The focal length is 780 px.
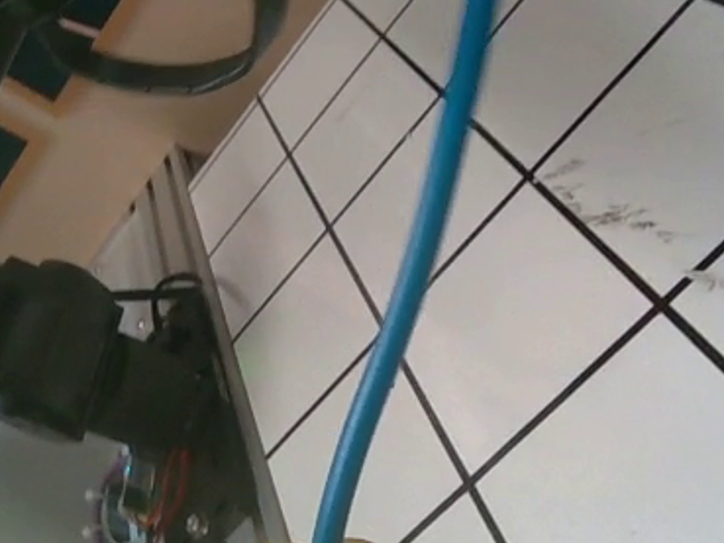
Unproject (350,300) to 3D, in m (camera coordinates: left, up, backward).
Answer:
(0.007, -0.016, -0.416)

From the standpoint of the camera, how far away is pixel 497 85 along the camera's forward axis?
40.4 centimetres

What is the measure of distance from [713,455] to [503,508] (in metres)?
0.079

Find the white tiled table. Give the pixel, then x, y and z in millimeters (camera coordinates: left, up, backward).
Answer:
(697, 471), at (-104, -63, -247)

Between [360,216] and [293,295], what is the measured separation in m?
0.062

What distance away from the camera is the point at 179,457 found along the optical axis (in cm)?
44.8

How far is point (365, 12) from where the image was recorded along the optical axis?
54.4cm

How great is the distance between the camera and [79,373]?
39.6cm

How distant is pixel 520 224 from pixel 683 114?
7.7cm

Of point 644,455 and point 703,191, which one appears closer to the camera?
point 644,455

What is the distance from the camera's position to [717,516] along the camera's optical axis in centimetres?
23.7

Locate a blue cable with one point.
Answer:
(432, 214)

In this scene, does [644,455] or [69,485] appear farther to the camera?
[69,485]

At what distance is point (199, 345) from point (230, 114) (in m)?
0.272

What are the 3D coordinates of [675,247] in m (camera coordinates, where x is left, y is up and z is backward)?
(-0.113, 0.008, -0.288)

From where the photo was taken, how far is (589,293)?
1.006 feet

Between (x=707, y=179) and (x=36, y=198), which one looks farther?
(x=36, y=198)

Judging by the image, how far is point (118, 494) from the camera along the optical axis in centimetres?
48.7

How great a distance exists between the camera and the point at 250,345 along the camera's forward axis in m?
0.470
